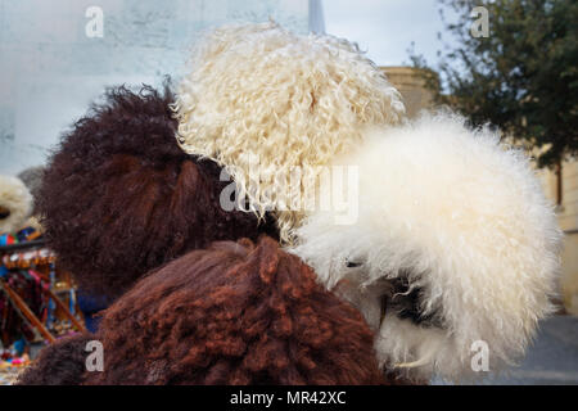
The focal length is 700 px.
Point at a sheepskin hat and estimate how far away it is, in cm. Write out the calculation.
Position in the image: (235, 324)
Endpoints: (102, 324), (369, 329)
Size in the image = sqrt((369 - 102)**2 + (329 - 324)**2) = 267 px
Real size ~ 29.1 cm
Depth = focal length * real size / size in the image = 700 * 29.1 / 267 = 76.3 cm
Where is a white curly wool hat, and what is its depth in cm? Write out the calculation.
Position in the image: (441, 248)
Endpoints: (397, 127), (484, 374)
Size in the image = sqrt((484 - 397)**2 + (374 - 127)**2) = 262 px
Real size ~ 30.9 cm
Depth = focal length * real size / size in the image = 700 * 30.9 / 262 = 82.6 cm
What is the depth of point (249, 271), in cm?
78.7
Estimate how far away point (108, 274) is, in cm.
95.9
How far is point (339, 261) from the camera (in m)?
0.817
